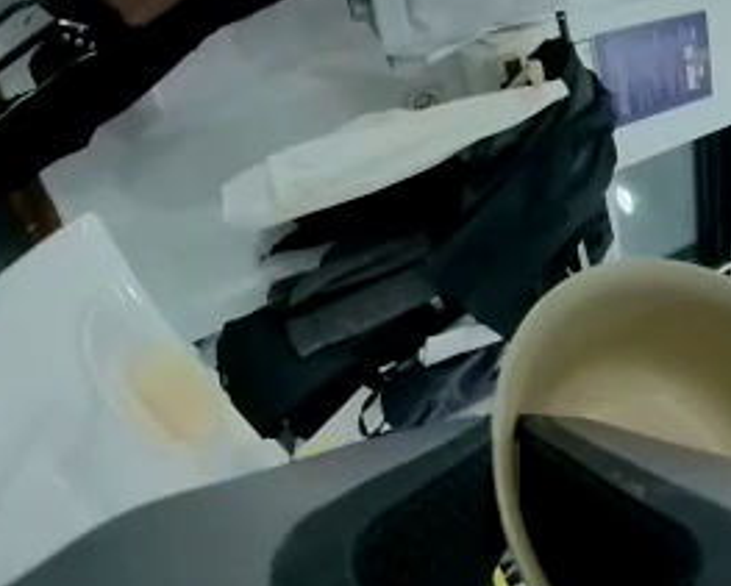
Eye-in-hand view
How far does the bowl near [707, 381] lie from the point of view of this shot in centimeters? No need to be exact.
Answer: about 11 cm
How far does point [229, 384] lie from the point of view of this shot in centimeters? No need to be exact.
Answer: about 102 cm
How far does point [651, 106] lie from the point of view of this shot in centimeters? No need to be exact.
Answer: about 98 cm
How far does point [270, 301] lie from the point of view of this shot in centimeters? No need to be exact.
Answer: about 91 cm
